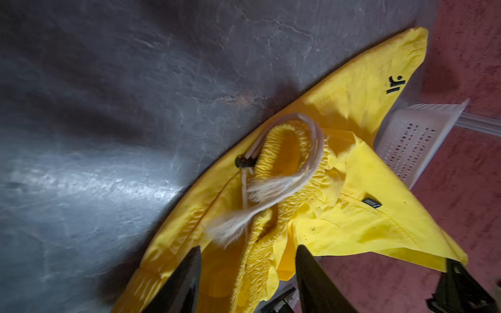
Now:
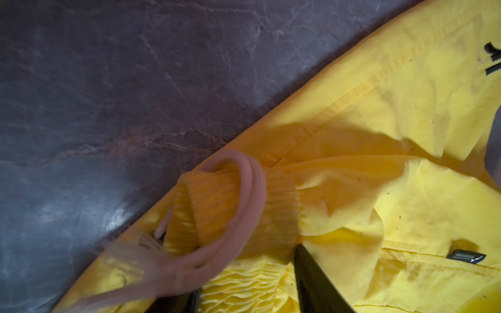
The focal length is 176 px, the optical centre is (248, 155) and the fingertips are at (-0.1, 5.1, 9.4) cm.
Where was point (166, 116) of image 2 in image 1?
[263, 86]
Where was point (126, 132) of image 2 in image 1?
[245, 92]
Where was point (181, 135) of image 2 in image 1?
[265, 99]
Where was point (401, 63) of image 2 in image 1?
[358, 79]
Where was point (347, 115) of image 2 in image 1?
[332, 103]
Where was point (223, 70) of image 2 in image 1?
[291, 66]
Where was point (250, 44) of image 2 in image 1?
[305, 54]
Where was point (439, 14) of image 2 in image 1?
[378, 57]
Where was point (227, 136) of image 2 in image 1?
[282, 104]
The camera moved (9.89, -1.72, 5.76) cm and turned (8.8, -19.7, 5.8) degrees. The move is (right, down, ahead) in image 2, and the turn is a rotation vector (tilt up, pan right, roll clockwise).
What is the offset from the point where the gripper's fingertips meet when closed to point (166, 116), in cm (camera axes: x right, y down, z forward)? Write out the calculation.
Match in image 1: (263, 86)
Lens distortion: small
Without the rotation = (263, 86) rotated by (-8.8, 19.7, -5.8) degrees = (320, 107)
Disparity in x = 320 - 166 = 154 px
Pixels from centre = 320 - 248 = 72 px
Depth = (focal length * move right - pixels from centre * move ahead) / disparity = (176 * 9.89 - 72 * 5.76) / 154 = (1740.64 - 414.72) / 154 = 1325.92 / 154 = 8.6 cm
Right of the camera = (x - centre x) * depth / focal length = (166 - 248) * 8.6 / 176 = -4.0 cm
Down from the camera = (y - centre y) * depth / focal length = (116 - 155) * 8.6 / 176 = -1.9 cm
From the fingertips = (right, down, depth) - fingertips = (-4.0, -1.9, 8.6) - (-0.1, 5.1, 9.4) = (-3.9, -7.0, -0.8) cm
Between the fingers? no
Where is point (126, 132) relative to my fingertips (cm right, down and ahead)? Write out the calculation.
Match in image 1: (245, 92)
Lens distortion: small
Without the rotation = (245, 92) rotated by (-8.8, 19.7, -5.8) degrees = (301, 117)
Disparity in x = 301 - 126 = 175 px
Pixels from centre = 301 - 248 = 53 px
Depth = (focal length * move right - pixels from centre * move ahead) / disparity = (176 * 9.89 - 53 * 5.76) / 175 = (1740.64 - 305.28) / 175 = 1435.36 / 175 = 8.2 cm
Right of the camera = (x - centre x) * depth / focal length = (126 - 248) * 8.2 / 176 = -5.7 cm
Down from the camera = (y - centre y) * depth / focal length = (132 - 155) * 8.2 / 176 = -1.1 cm
From the fingertips = (right, down, depth) - fingertips = (-5.7, -1.1, 8.2) - (-0.1, 5.1, 9.4) = (-5.6, -6.2, -1.2) cm
Between the fingers? no
